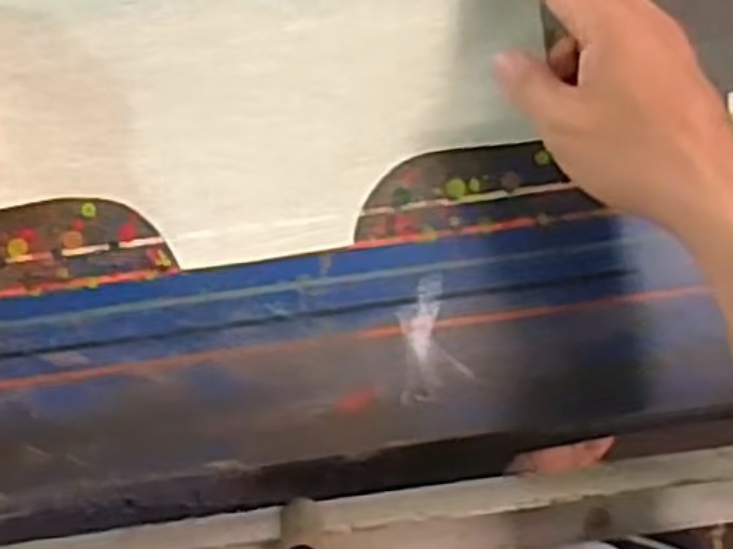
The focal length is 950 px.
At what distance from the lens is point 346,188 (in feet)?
1.62

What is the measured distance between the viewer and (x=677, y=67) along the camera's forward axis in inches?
16.60

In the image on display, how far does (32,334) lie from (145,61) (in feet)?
0.50

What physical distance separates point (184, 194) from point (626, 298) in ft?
0.78

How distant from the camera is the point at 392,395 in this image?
19.73 inches

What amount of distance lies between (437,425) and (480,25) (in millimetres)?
209

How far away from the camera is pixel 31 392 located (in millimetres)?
474

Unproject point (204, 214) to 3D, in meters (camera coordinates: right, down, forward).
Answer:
(-0.084, -0.031, 0.484)

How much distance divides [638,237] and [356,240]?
0.478ft

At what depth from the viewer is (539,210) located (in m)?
0.51

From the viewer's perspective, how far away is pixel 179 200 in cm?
48.1

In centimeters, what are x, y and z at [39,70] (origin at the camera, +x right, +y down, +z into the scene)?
(-16.5, -10.3, 46.2)

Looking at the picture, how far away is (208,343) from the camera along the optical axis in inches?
19.21

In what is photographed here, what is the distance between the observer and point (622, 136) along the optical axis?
1.369ft

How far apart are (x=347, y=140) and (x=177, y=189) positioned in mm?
92

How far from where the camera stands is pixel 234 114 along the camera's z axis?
0.48 metres

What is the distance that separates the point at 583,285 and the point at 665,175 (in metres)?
0.12

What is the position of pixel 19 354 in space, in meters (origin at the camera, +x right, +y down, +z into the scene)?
(-0.178, 0.041, 0.470)
